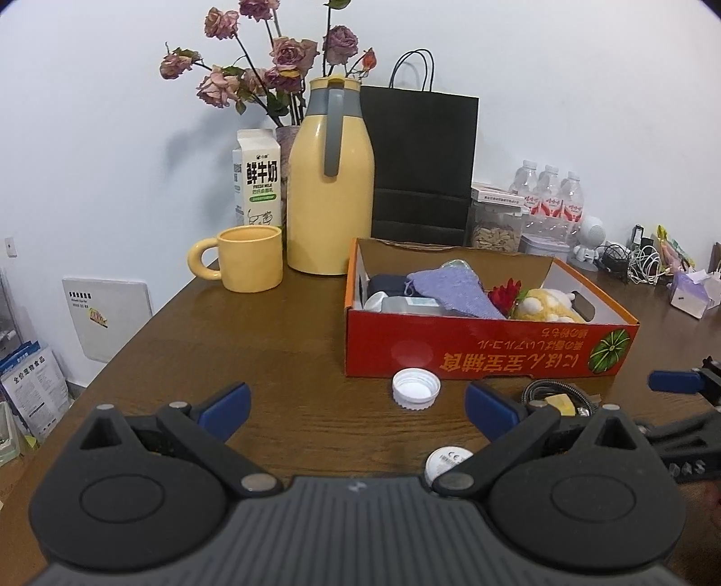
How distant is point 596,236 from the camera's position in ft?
2.153

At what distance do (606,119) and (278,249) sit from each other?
2.787 feet

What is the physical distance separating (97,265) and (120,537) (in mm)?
1111

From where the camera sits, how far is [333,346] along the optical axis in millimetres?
354

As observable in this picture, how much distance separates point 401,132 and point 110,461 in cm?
63.6

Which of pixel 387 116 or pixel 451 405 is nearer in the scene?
pixel 451 405

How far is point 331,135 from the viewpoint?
40.6cm

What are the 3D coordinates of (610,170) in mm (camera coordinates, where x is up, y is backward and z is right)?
(340, -644, 656)

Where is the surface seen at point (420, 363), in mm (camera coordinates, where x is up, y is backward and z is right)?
(-56, -296, 56)

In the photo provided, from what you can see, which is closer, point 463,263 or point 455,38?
point 463,263

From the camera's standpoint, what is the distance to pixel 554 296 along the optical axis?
14.42 inches

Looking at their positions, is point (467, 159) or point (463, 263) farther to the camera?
point (467, 159)

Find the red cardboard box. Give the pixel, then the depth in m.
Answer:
[487,355], 0.291 m

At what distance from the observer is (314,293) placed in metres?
0.469

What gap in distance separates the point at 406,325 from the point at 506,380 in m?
0.125

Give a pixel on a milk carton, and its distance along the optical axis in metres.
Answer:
[256,178], 0.546 metres

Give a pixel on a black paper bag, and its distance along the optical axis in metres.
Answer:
(421,162), 0.585 metres

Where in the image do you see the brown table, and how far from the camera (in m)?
[270, 342], 0.353 m

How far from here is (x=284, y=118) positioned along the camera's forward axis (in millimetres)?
565

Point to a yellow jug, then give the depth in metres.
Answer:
(330,180), 0.461 metres

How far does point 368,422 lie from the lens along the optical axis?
0.257 meters

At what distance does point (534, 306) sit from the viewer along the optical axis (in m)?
0.354

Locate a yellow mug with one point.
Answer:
(245, 257)
